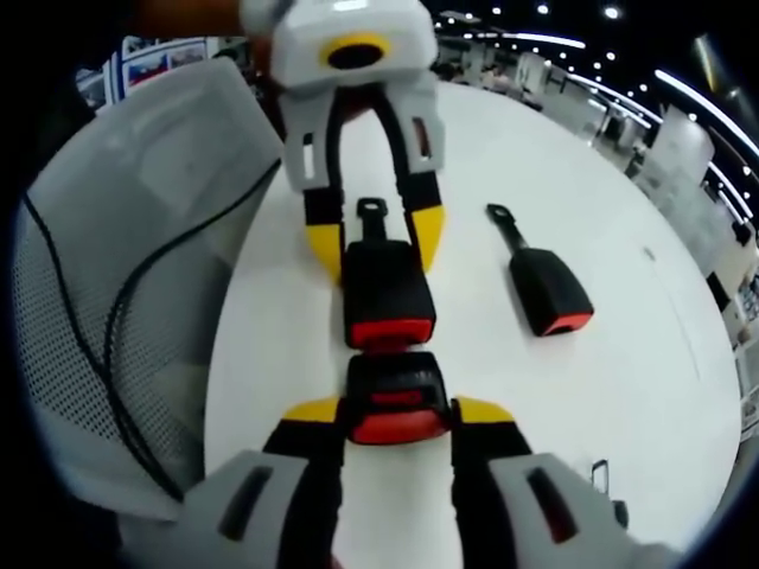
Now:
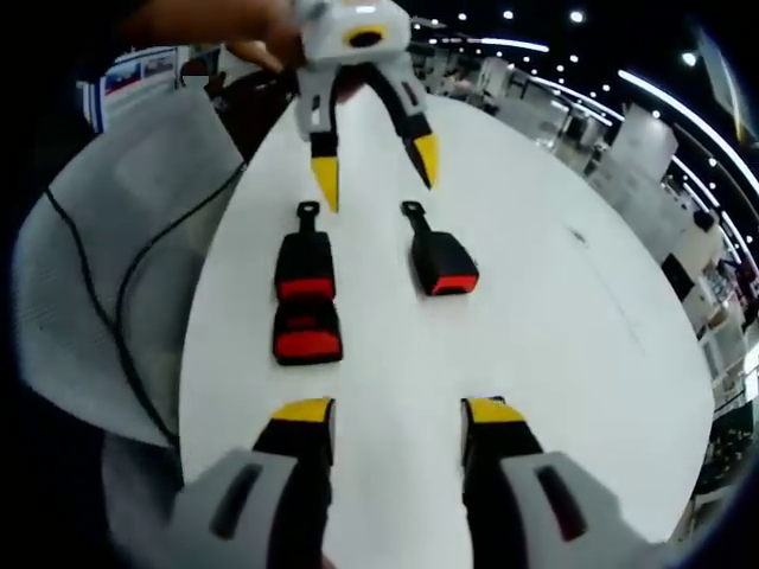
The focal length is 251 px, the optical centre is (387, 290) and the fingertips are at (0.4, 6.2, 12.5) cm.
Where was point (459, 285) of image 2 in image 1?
[572, 323]
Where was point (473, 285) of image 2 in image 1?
[585, 322]
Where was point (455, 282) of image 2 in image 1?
[570, 321]
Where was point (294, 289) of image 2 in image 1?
[374, 333]
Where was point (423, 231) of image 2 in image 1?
[521, 247]
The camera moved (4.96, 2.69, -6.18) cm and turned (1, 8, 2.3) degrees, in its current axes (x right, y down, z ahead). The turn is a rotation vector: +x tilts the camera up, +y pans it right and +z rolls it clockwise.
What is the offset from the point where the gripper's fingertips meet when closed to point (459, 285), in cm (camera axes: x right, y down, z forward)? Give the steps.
Match in image 1: (572, 323)
Lens distortion: too large to triangulate
Depth ≈ 23.2 cm
Right of the camera = (x - centre x) · depth / focal length = (459 - 387) · 23.2 / 251 = 6.7 cm
Down from the camera = (y - centre y) · depth / focal length = (285 - 290) · 23.2 / 251 = -0.5 cm
Offset = (right, down, depth) - fingertips = (6.7, -0.5, 23.2) - (0.4, 6.2, 12.5) = (6.3, -6.7, 10.7) cm
Is that point where the fingertips would close? no
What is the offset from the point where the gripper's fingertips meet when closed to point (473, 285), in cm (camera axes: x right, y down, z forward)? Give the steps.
Match in image 1: (585, 322)
Lens distortion: too large to triangulate
Depth ≈ 23.8 cm
Right of the camera ≈ 8.5 cm
Down from the camera ≈ -0.5 cm
Offset = (right, down, depth) - fingertips = (8.5, -0.5, 23.8) - (0.4, 6.2, 12.5) = (8.1, -6.7, 11.3) cm
Is that point where the fingertips would close? no
